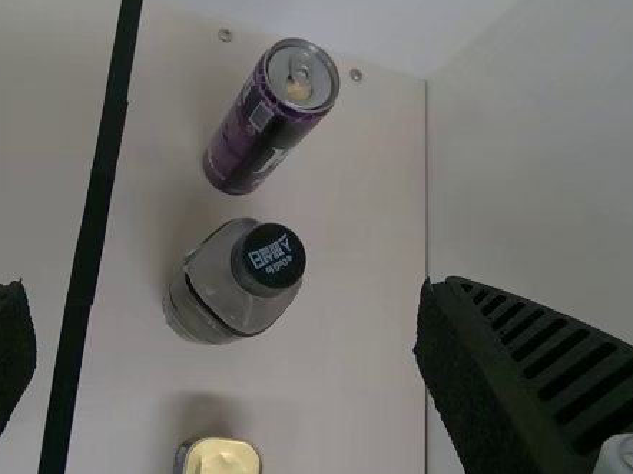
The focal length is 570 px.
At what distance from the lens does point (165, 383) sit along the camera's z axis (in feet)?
1.38

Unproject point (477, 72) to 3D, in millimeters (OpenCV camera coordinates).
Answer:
(151, -155, 551)

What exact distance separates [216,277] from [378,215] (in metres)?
0.26

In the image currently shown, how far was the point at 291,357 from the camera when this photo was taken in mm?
472

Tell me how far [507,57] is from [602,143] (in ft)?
0.48

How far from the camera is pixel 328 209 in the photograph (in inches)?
20.82

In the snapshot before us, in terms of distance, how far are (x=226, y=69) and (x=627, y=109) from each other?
32.6 centimetres

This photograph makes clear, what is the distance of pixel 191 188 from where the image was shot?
18.74 inches

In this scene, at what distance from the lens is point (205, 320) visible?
35.2 cm

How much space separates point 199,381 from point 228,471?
0.08m

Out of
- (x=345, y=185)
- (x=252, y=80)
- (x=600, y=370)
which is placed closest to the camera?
(x=600, y=370)

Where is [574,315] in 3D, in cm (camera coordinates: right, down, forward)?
(17.7, 5.5, 40.1)

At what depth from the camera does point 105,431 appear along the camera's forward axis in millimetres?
393

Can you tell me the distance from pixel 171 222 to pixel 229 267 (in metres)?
0.16

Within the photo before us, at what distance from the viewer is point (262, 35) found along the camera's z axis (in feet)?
1.82

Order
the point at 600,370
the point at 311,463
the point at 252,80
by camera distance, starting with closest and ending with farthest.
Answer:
the point at 600,370
the point at 252,80
the point at 311,463

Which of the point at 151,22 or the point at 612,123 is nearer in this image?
the point at 612,123

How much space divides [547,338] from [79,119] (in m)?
0.44

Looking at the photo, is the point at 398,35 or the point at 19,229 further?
the point at 398,35

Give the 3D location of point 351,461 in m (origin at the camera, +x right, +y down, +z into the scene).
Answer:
(0.029, 0.189, 0.469)

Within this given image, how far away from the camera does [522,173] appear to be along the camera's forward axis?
1.551ft

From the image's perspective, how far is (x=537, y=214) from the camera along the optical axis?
45.0 centimetres

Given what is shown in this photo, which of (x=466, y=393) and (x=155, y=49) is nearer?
(x=466, y=393)
